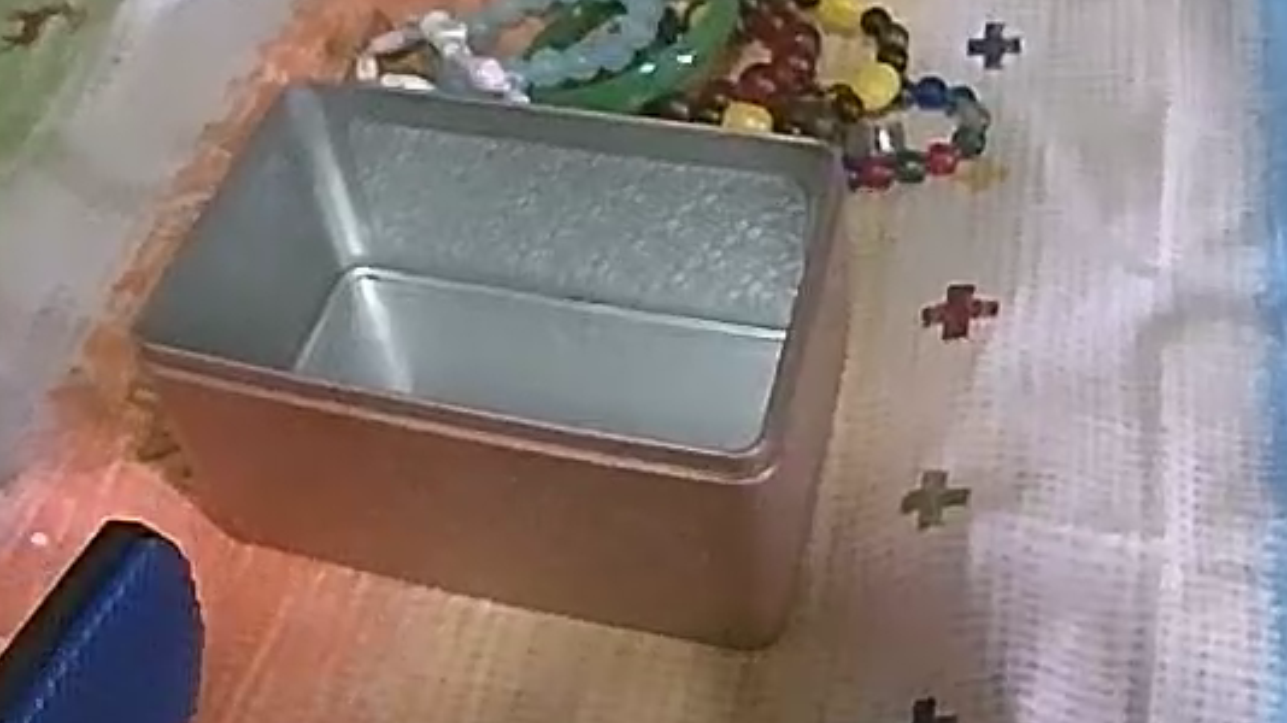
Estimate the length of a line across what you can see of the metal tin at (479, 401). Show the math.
True span ≈ 11.3 cm
Endpoints: (447, 587), (530, 110)
Apparent span = √((530 − 447)² + (587 − 110)²) = 484 px
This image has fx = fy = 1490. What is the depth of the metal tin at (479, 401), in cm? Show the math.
Distance from the camera = focal length × true span ÷ apparent span = 1490 × 11.3 ÷ 484 = 34.8 cm
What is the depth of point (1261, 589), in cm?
31.3
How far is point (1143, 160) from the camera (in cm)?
42.2
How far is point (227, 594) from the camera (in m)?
0.319
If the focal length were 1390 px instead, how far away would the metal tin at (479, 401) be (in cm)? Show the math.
Distance from the camera = focal length × true span ÷ apparent span = 1390 × 11.3 ÷ 484 = 32.5 cm
